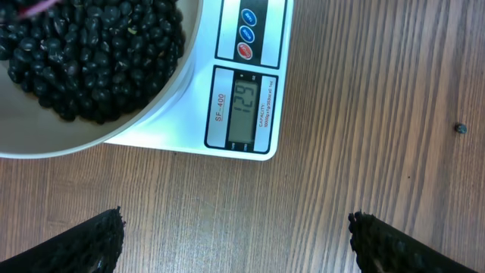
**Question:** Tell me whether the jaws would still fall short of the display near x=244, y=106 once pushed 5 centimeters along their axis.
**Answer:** yes

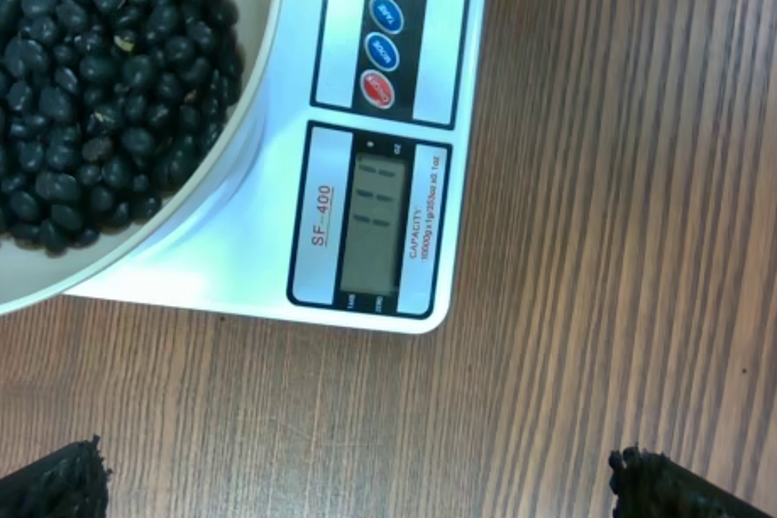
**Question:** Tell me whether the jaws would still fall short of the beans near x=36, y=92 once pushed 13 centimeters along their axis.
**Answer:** no

